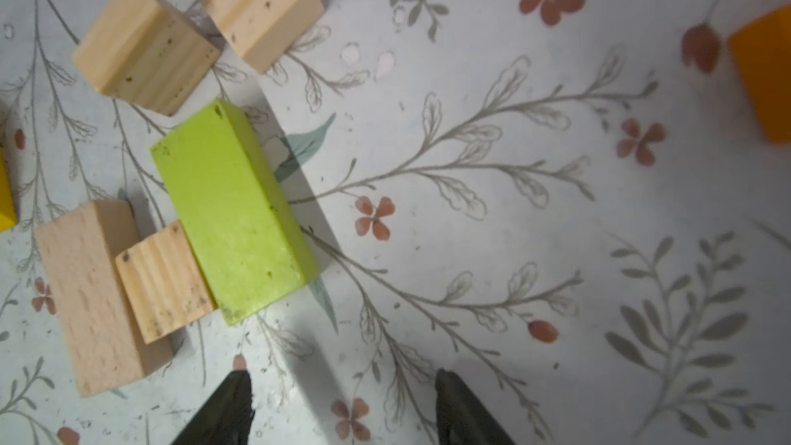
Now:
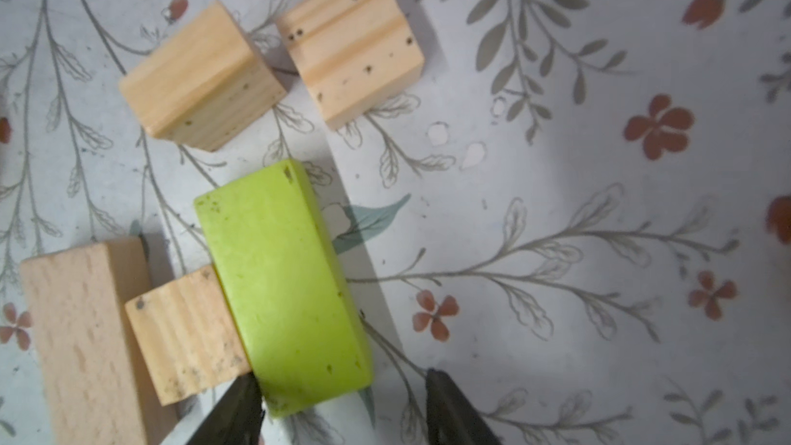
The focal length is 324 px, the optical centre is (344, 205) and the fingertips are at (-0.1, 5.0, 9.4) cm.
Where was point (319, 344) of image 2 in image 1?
[259, 254]
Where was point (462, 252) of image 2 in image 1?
[389, 155]
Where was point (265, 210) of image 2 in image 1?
[204, 147]
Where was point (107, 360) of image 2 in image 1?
[103, 298]
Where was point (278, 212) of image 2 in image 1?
[214, 146]
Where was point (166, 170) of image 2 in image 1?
[138, 141]
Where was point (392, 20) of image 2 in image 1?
out of view
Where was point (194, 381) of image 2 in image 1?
[169, 321]
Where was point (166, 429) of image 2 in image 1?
[160, 359]
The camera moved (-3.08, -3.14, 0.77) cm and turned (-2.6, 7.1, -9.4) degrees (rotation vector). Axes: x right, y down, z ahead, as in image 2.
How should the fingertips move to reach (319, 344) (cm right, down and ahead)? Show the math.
Match in image 1: (259, 254)
Lens distortion: small
Without the rotation = (259, 254) rotated by (2.6, -7.1, 9.4) degrees = (209, 222)
Parallax in y = 222 - 344 = -122 px
Pixels from centre = 222 - 205 = 17 px
Depth = (focal length × move down - pixels from centre × move ahead) / parallax = (324 × (-3.14) - 17 × 0.77) / (-122) = (-1017.36 - 13.09) / (-122) = -1030.45 / (-122) = 8.4 cm
Right of the camera ≈ -0.6 cm
Down from the camera ≈ 3.4 cm
From the fingertips = (right, down, depth) - fingertips = (-0.6, 3.4, 8.4) - (-0.1, 5.0, 9.4) = (-0.5, -1.6, -1.0) cm
Between the fingers? no
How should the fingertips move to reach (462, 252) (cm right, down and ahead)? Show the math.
Match in image 1: (389, 155)
Lens distortion: small
Without the rotation = (389, 155) rotated by (2.6, -7.1, 9.4) degrees = (358, 145)
Parallax in y = 145 - 252 = -107 px
Pixels from centre = 145 - 205 = -60 px
Depth = (focal length × move down - pixels from centre × move ahead) / parallax = (324 × (-3.14) - (-60) × 0.77) / (-107) = (-1017.36 - (-46.2)) / (-107) = -971.16 / (-107) = 9.1 cm
Right of the camera = (x - centre x) × depth / focal length = (462 - 344) × 9.1 / 324 = 3.3 cm
Down from the camera = (y - centre y) × depth / focal length = (252 - 205) × 9.1 / 324 = 1.3 cm
From the fingertips = (right, down, depth) - fingertips = (3.3, 1.3, 9.1) - (-0.1, 5.0, 9.4) = (3.4, -3.7, -0.3) cm
Between the fingers? no
